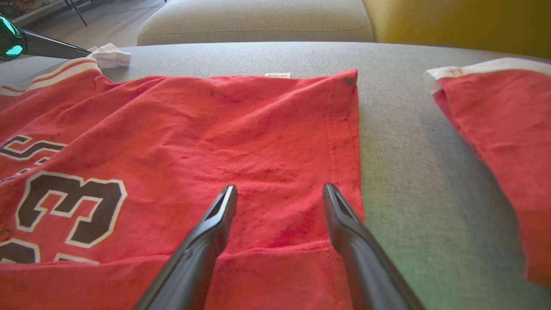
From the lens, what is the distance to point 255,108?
0.164 meters

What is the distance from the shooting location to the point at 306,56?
237mm

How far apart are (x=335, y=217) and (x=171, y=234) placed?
8.5 centimetres

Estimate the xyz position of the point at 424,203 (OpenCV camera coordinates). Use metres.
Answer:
(0.083, 0.017, 0.117)

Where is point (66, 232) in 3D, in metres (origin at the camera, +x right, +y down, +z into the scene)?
(-0.122, 0.035, 0.118)

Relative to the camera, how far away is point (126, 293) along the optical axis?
0.301ft

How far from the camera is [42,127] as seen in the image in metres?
0.171

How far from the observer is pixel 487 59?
238 mm

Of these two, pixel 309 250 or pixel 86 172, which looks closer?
pixel 309 250

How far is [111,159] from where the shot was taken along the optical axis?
0.142 metres

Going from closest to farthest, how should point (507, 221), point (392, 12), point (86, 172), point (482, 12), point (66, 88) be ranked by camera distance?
point (507, 221) → point (86, 172) → point (66, 88) → point (482, 12) → point (392, 12)

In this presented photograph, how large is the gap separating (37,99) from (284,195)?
253 mm

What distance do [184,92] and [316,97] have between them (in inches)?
4.02

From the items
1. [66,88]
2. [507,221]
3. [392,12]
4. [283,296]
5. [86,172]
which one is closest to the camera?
[283,296]

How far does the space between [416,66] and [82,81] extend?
1.094 ft

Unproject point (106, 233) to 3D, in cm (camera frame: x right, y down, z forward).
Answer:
(-9.4, 3.4, 11.6)

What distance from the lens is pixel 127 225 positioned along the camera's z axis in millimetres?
117

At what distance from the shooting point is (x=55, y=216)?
124 millimetres

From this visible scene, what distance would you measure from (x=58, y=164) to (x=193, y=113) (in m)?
0.096

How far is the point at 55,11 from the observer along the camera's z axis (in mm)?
1761

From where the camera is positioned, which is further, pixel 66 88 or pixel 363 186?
pixel 66 88

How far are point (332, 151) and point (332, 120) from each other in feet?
0.089
